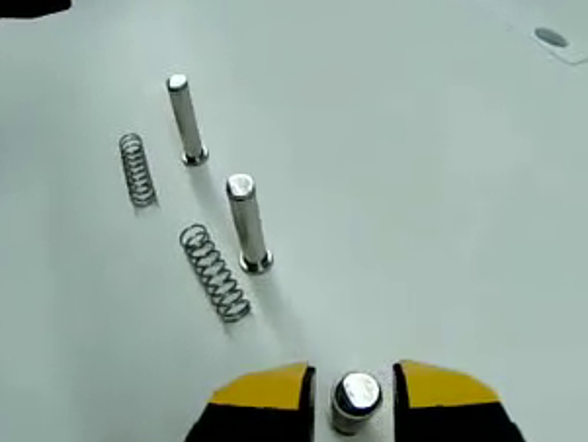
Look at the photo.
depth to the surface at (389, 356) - 17.3 cm.
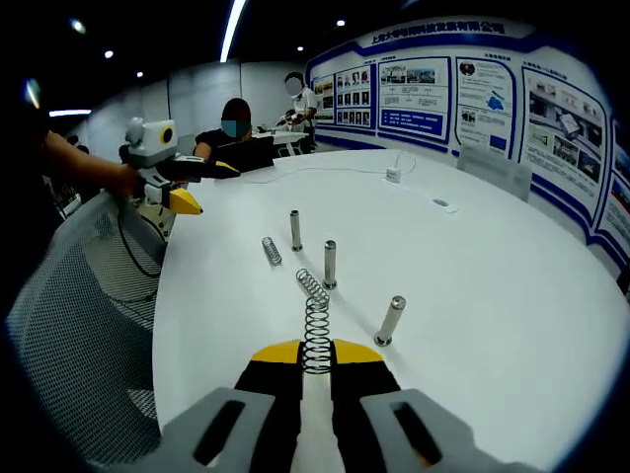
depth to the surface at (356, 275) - 24.9 cm.
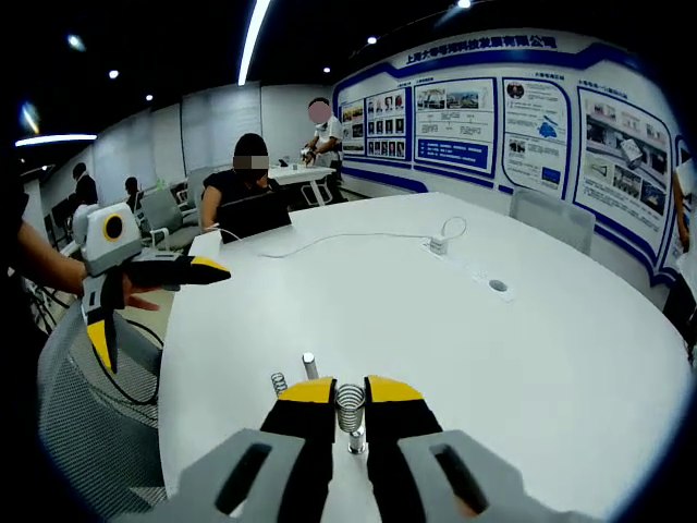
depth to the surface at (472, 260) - 47.9 cm.
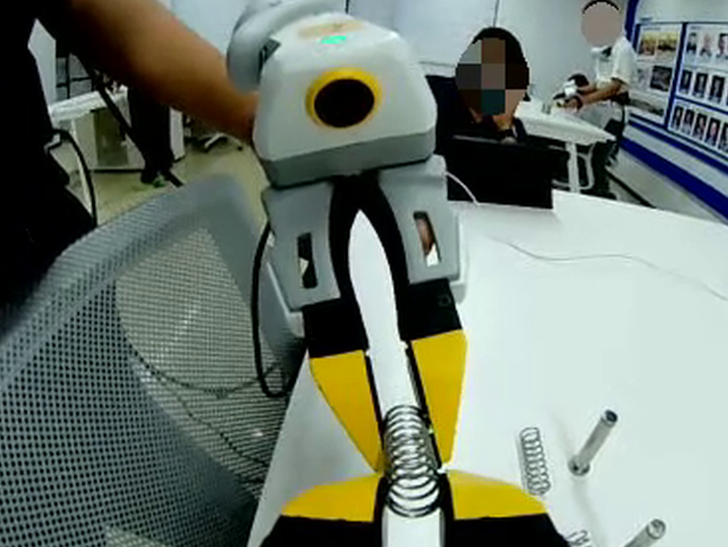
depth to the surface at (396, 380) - 33.3 cm.
